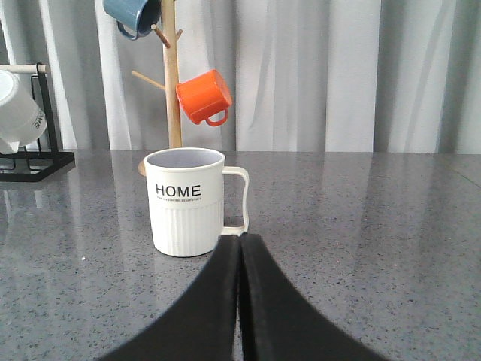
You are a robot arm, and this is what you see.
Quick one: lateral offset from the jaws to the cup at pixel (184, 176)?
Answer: 5.5 centimetres to the left or so.
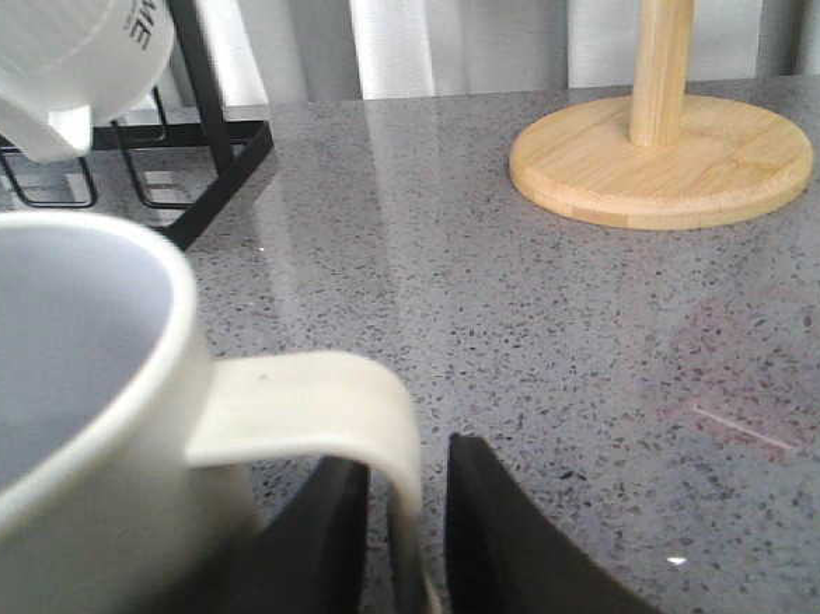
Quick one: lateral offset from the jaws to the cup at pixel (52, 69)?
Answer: 13.7 centimetres to the left or so.
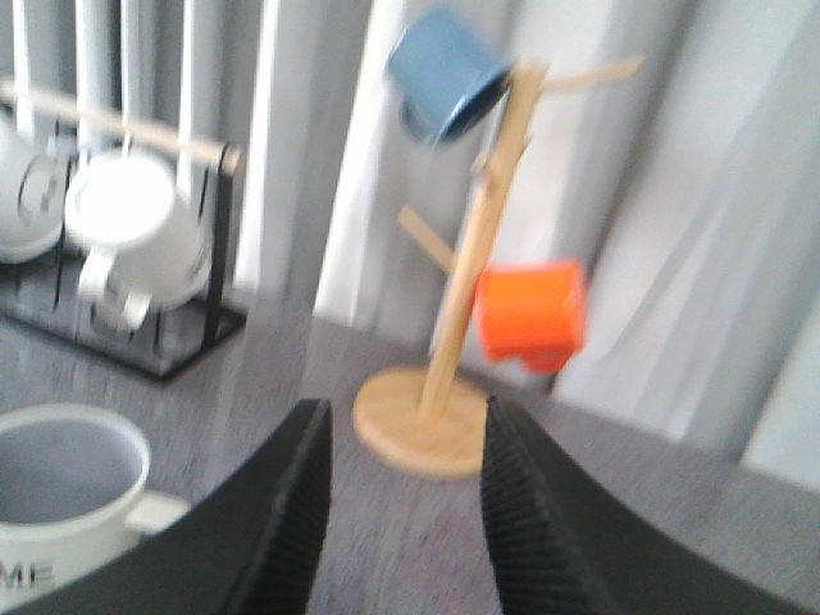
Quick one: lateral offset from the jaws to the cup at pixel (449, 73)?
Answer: 2.4 centimetres to the right or so.
